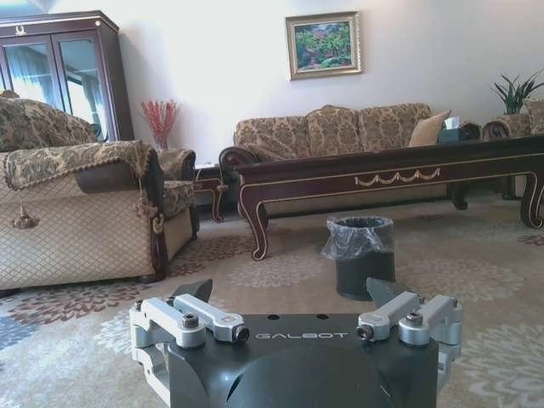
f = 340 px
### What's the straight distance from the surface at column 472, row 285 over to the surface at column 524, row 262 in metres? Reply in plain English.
Approximately 0.35 metres.

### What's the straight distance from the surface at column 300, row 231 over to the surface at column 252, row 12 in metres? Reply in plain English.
Approximately 2.58 metres.

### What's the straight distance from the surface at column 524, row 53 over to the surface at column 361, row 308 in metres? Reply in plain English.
Approximately 4.09 metres.

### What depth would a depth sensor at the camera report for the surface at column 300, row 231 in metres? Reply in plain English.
Maybe 2.36 metres.

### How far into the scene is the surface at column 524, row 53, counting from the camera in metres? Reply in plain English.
Approximately 3.66 metres.

